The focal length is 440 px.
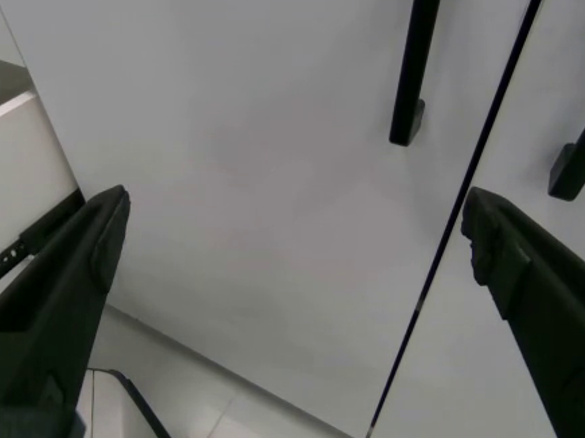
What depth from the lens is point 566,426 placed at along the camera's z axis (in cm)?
8.3

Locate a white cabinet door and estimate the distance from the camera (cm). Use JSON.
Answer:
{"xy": [242, 171], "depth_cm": 33.3}

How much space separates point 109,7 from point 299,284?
26.5 centimetres

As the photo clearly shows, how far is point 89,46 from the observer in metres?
0.325

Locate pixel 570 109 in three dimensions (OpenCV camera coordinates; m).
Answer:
(0.126, -0.050, 0.204)

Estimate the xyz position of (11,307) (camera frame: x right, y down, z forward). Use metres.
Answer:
(-0.052, 0.016, 0.077)

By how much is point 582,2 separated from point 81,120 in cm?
38.6

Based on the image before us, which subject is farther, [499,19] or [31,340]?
[499,19]

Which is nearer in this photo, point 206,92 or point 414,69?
point 414,69

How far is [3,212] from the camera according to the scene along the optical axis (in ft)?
1.452

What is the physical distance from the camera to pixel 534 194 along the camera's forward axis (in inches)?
9.38

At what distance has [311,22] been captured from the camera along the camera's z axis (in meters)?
0.228

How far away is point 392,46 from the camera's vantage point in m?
0.218

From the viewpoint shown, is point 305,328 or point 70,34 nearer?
point 70,34

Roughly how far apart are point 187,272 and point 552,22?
40.8cm

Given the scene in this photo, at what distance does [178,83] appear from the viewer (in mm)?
305

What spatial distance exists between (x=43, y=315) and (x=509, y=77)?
212 millimetres

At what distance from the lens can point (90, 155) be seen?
1.424 feet
